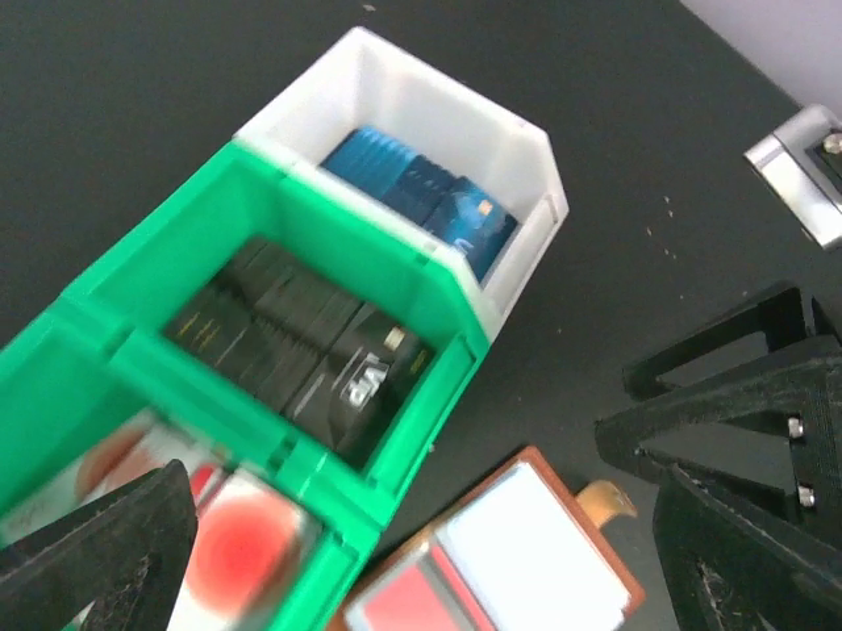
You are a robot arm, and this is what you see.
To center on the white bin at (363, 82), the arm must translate left.
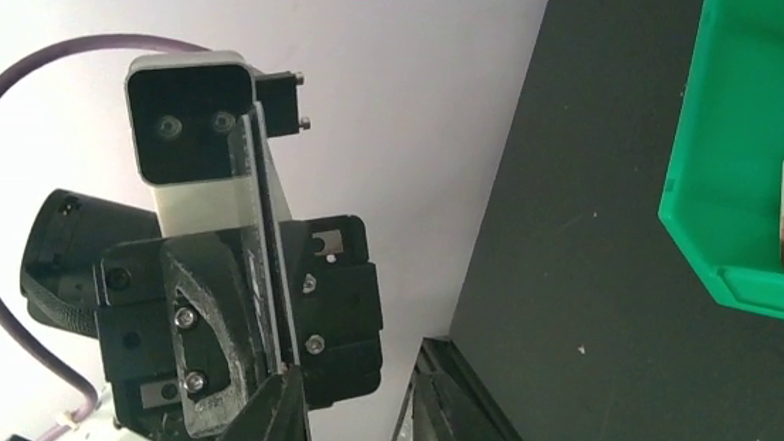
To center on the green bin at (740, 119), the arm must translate right.
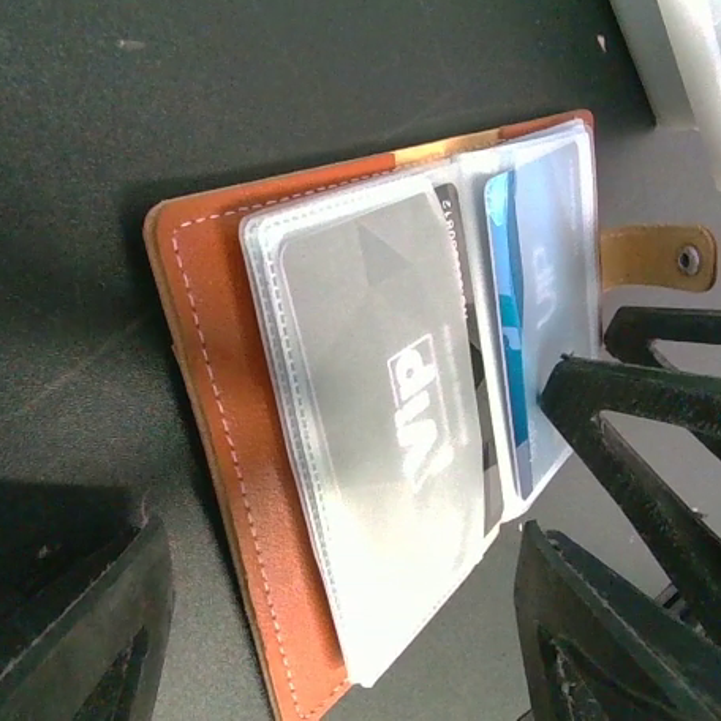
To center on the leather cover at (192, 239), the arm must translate left.
